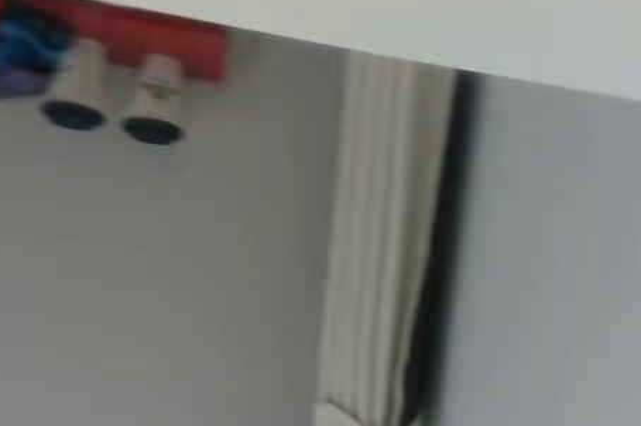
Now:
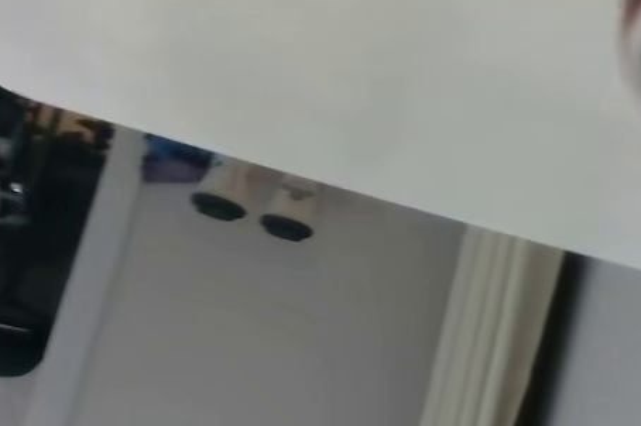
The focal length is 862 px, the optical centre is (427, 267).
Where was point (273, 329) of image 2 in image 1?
[155, 240]
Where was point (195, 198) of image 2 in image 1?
[45, 108]
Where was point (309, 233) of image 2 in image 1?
[178, 133]
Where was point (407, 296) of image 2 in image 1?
[293, 190]
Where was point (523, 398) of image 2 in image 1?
[424, 266]
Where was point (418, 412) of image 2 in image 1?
[321, 305]
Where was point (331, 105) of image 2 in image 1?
out of view
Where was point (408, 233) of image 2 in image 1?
[285, 123]
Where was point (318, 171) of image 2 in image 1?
[170, 0]
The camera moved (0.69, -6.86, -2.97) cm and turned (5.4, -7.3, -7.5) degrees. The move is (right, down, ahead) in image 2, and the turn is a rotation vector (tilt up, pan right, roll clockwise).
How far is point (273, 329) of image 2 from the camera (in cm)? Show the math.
Same point in image 1: (155, 240)
Lens distortion: small
Corrected for the turn = (155, 240) rotated by (-5.4, 7.3, 7.5) degrees = (272, 294)
Parallax in y = 294 - 329 = -35 px
Pixels from centre = 294 - 267 = 27 px
Depth = (focal length · move down - pixels from centre · move ahead) / parallax = (862 · (-6.86) - 27 · (-2.97)) / (-35) = (-5913.32 - (-80.19)) / (-35) = -5833.13 / (-35) = 166.7 cm
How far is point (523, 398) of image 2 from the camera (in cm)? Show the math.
Same point in image 1: (424, 266)
Lens distortion: small
Corrected for the turn = (424, 266) rotated by (-5.4, 7.3, 7.5) degrees = (529, 355)
Parallax in y = 355 - 398 = -43 px
Pixels from centre = 355 - 267 = 88 px
Depth = (focal length · move down - pixels from centre · move ahead) / parallax = (862 · (-6.86) - 88 · (-2.97)) / (-43) = (-5913.32 - (-261.36)) / (-43) = -5651.96 / (-43) = 131.4 cm
